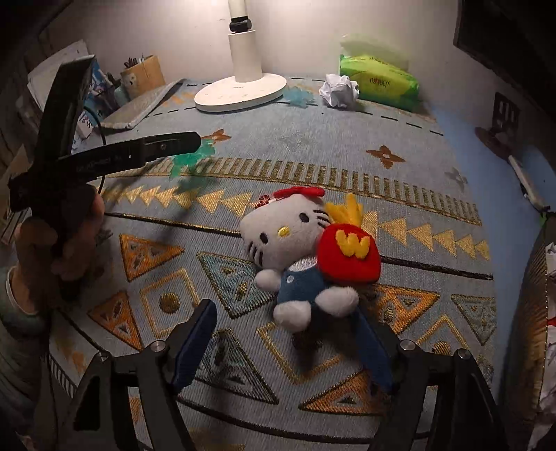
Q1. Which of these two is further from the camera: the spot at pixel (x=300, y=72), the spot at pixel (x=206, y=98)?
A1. the spot at pixel (x=300, y=72)

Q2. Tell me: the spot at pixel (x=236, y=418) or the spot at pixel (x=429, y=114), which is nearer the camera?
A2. the spot at pixel (x=236, y=418)

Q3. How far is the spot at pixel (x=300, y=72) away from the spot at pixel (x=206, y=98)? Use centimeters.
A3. approximately 19.4 cm

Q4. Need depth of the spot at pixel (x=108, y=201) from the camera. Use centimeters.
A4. approximately 19.7 cm

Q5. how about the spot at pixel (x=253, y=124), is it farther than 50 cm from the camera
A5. no

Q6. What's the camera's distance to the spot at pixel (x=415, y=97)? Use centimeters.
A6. approximately 22.9 cm

